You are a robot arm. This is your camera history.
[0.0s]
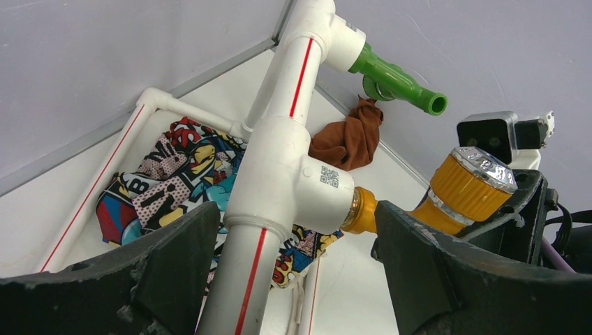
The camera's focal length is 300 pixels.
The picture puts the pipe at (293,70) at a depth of 202 mm.
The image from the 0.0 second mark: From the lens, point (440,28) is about 621 mm away.
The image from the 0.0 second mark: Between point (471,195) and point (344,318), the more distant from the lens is point (344,318).
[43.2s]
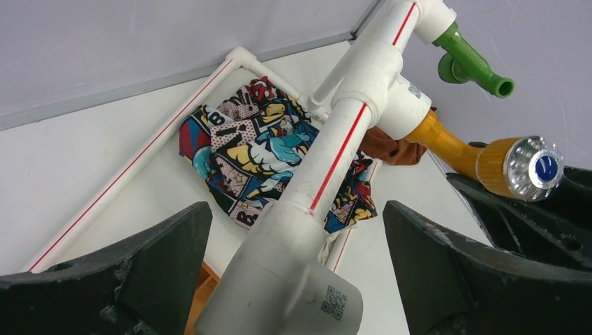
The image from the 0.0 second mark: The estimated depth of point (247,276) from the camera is 125 mm.
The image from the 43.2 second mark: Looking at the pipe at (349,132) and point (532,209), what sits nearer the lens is the pipe at (349,132).
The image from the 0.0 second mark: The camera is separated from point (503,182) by 172 mm.
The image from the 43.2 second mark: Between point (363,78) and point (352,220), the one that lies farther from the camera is point (352,220).
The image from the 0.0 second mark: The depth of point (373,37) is 711 mm.
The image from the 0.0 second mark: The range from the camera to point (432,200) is 192 mm.
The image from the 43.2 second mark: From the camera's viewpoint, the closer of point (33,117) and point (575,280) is point (575,280).
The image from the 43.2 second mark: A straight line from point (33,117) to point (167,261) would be 534 mm long.
